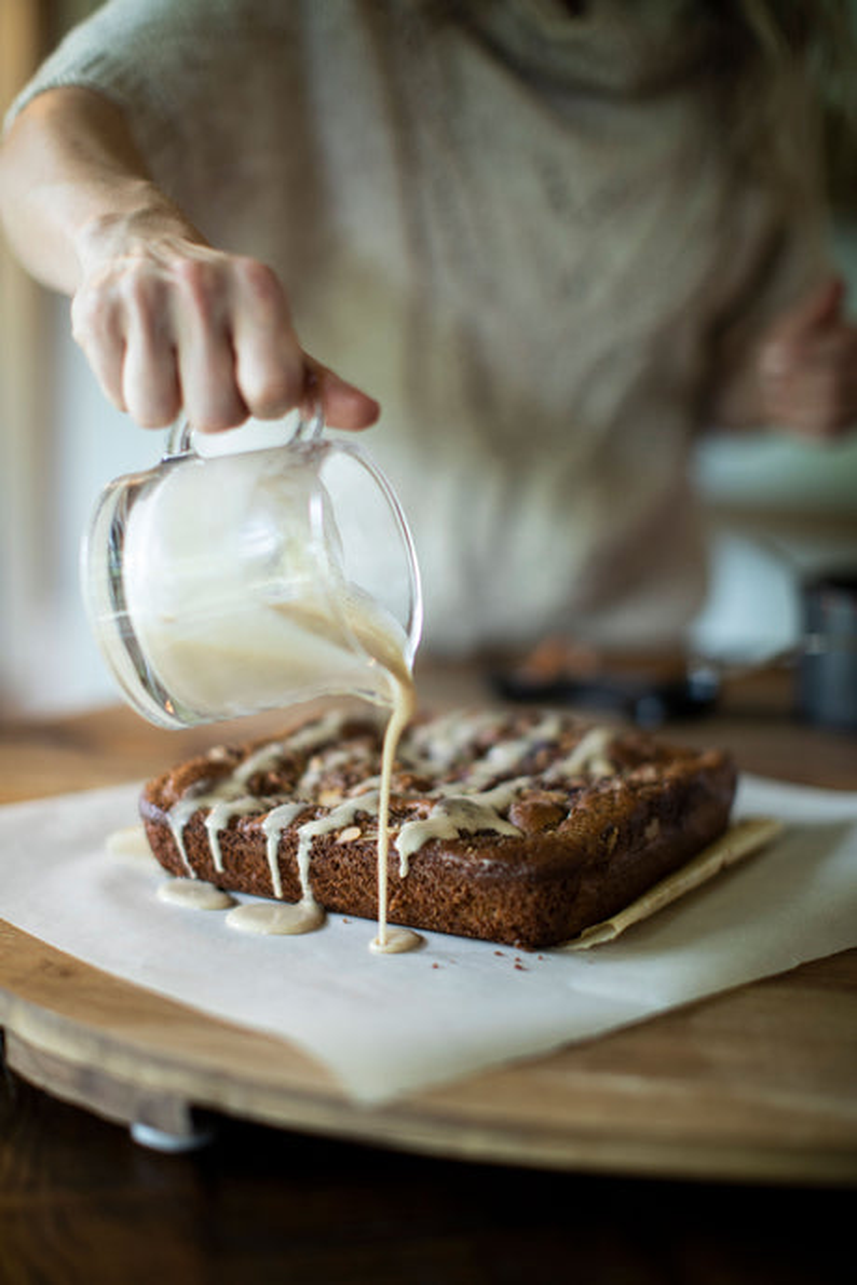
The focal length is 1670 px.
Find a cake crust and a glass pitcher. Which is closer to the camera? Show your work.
Cake crust: pixel (453, 818), depth ~ 63.4 cm
Glass pitcher: pixel (250, 580), depth ~ 56.4 cm
Compare the depths: 56.4 < 63.4
Closer to the camera: glass pitcher
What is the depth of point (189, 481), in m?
0.579
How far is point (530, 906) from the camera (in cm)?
60.7
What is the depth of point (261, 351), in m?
0.543
